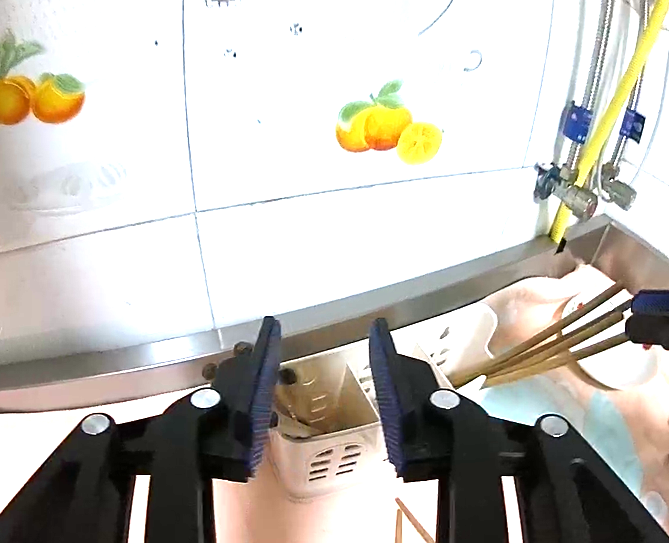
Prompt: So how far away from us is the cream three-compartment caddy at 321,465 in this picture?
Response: The distance between the camera and the cream three-compartment caddy at 321,465 comes out to 23.9 centimeters.

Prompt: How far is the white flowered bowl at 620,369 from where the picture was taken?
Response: Measured from the camera, the white flowered bowl at 620,369 is 39.0 centimeters away.

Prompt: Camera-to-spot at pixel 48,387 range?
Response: The depth at the spot at pixel 48,387 is 22.3 centimeters.

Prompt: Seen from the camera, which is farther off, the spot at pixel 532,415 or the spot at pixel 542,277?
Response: Looking at the spot at pixel 532,415 and the spot at pixel 542,277, the one further back is the spot at pixel 542,277.

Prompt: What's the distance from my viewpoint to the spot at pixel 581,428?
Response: The depth of the spot at pixel 581,428 is 34.1 centimeters.

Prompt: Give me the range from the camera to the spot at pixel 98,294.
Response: Measured from the camera, the spot at pixel 98,294 is 23.1 centimeters away.

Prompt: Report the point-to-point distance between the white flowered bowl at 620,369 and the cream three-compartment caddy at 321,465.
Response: Measured point to point, the white flowered bowl at 620,369 and the cream three-compartment caddy at 321,465 are 43.4 centimeters apart.

